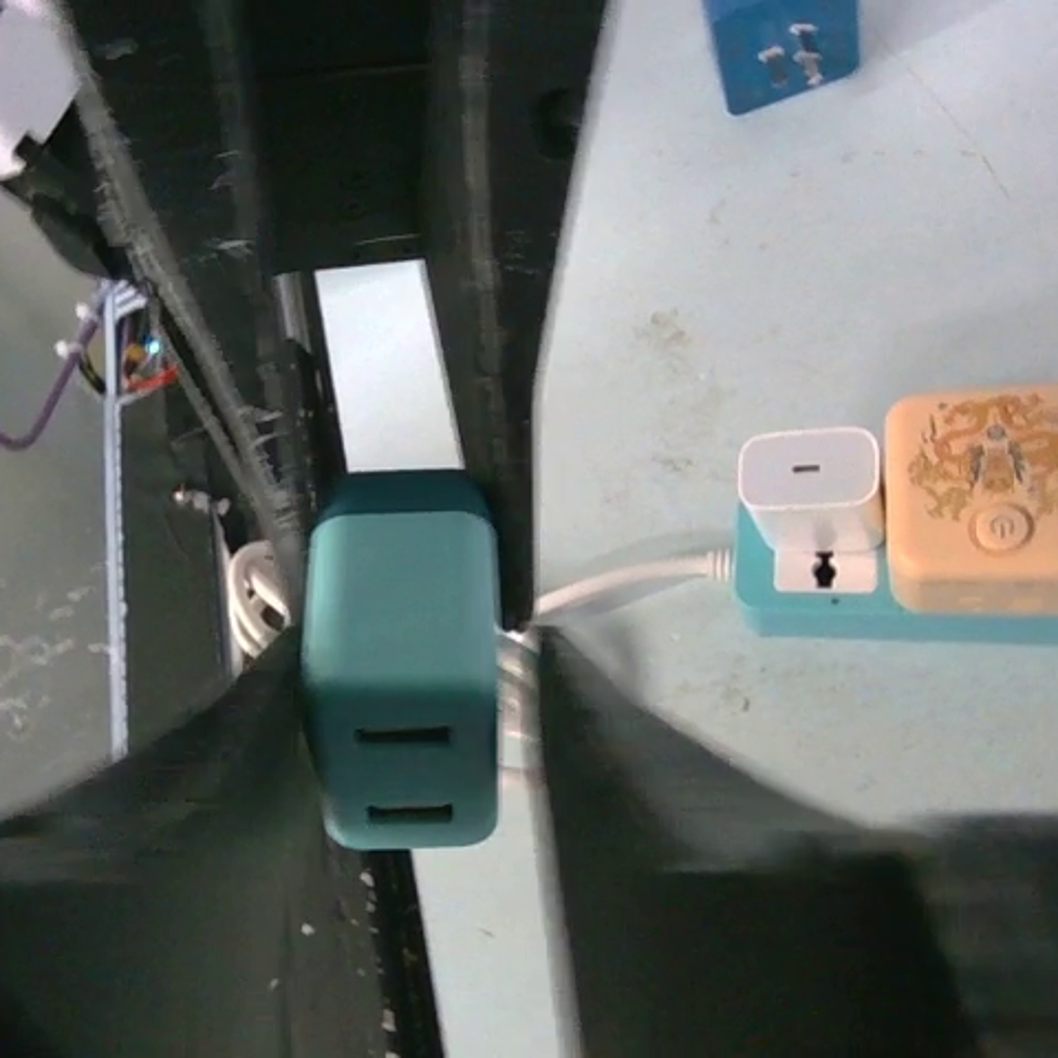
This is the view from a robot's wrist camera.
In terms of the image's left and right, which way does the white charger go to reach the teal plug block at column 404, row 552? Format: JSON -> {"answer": "left"}
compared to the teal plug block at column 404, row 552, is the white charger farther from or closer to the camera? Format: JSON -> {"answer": "farther"}
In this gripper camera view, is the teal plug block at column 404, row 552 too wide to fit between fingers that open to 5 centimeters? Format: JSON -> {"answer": false}
